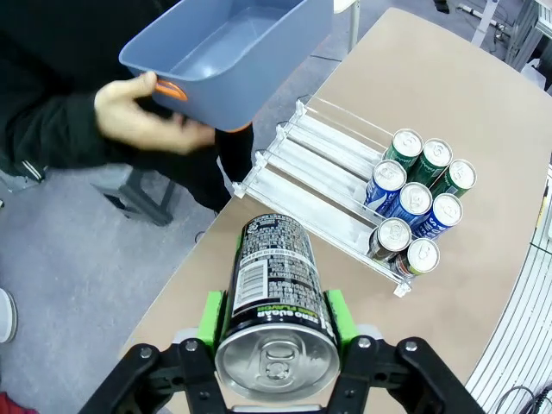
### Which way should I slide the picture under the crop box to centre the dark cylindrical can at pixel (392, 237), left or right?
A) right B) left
B) left

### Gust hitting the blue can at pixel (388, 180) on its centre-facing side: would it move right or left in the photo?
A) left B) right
B) right

